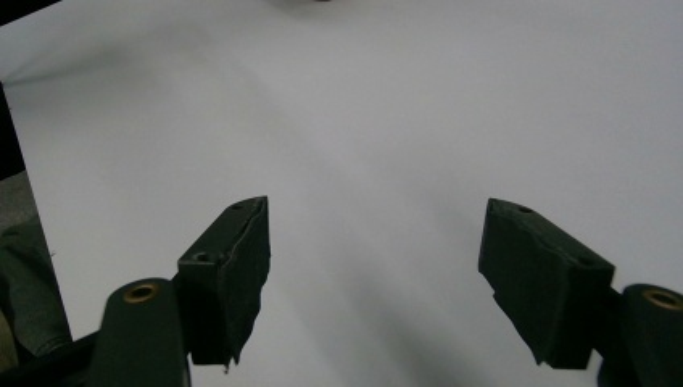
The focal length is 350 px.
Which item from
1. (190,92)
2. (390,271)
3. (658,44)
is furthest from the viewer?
(190,92)

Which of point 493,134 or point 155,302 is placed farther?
point 493,134

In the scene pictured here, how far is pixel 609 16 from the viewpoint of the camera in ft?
0.804

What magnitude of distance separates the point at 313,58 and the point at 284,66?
0.024 m

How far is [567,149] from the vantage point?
192mm

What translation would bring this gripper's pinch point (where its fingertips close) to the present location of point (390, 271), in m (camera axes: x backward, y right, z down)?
(-0.059, 0.015, 0.032)

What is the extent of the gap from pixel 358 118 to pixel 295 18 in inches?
6.03

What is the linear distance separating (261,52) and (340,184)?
16.6 cm

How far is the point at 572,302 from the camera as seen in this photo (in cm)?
7.0

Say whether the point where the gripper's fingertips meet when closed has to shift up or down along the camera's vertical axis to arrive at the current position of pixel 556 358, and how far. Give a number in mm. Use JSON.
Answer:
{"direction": "down", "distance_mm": 29}

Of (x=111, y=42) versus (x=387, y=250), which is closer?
(x=387, y=250)

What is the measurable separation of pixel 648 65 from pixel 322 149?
20.7cm

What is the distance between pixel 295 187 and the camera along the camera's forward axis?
0.694 ft

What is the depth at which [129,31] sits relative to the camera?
0.380 meters

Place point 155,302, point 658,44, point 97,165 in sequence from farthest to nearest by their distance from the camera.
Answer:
1. point 97,165
2. point 658,44
3. point 155,302

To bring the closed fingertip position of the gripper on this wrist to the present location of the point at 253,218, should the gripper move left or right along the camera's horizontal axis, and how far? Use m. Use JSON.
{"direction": "left", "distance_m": 0.031}

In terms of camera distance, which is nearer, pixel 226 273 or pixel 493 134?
pixel 226 273

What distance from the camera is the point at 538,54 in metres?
0.238

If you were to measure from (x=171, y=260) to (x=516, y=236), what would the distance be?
18.2cm

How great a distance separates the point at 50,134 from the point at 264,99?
0.197m

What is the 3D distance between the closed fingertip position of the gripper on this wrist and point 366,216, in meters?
0.079

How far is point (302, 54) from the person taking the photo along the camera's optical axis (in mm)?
289

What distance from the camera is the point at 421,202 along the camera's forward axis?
0.190 metres

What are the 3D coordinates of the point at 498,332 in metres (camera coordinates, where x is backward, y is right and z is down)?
(-0.147, 0.067, 0.059)

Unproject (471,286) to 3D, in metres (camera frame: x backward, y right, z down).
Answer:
(-0.160, 0.060, 0.043)

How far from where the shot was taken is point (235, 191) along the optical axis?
0.718 ft

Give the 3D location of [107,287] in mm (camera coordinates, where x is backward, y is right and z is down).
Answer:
(-198, -133, 54)
